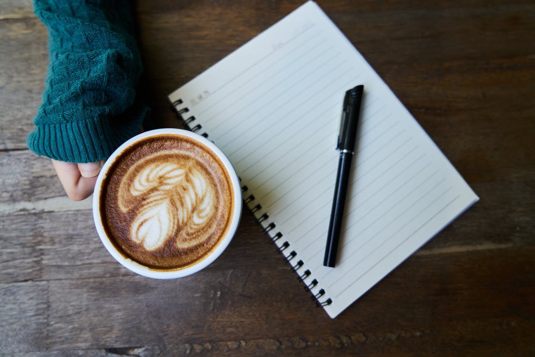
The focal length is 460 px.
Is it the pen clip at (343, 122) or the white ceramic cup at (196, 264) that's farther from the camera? The pen clip
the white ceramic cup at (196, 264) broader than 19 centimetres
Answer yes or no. No
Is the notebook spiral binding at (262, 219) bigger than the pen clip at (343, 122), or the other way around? The notebook spiral binding
